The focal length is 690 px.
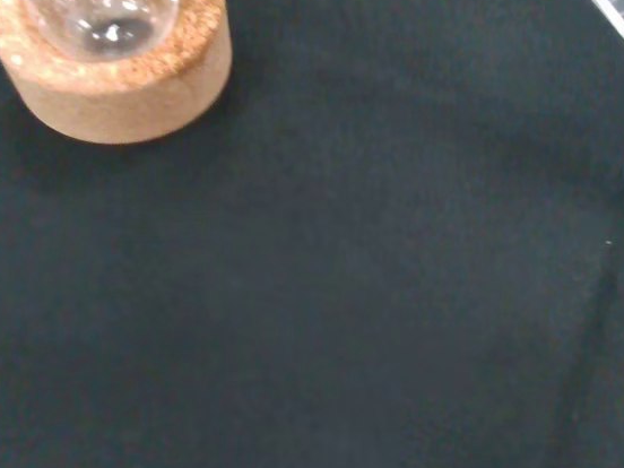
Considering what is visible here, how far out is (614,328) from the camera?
0.728ft

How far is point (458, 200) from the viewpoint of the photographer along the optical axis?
0.24 meters

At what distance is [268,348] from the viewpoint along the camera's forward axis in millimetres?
215

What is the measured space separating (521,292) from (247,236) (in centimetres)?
9.3

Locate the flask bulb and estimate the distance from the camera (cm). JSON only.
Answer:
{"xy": [102, 3], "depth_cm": 23.1}

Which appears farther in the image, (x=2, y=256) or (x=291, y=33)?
(x=291, y=33)

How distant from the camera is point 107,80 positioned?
0.733 feet

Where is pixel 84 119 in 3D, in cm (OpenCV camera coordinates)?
(-7.6, -3.8, 23.4)

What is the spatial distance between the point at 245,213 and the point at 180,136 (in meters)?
0.04

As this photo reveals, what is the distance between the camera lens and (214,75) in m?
0.25

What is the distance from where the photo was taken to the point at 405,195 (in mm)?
242

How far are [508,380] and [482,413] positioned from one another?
0.045 ft

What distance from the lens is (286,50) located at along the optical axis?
270mm

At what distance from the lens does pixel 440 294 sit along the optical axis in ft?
0.74

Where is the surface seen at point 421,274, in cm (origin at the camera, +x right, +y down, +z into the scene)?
(3.6, 1.3, 22.8)

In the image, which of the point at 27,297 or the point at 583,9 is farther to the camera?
the point at 583,9

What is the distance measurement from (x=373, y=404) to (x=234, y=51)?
14.4cm

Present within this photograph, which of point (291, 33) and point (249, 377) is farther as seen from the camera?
point (291, 33)
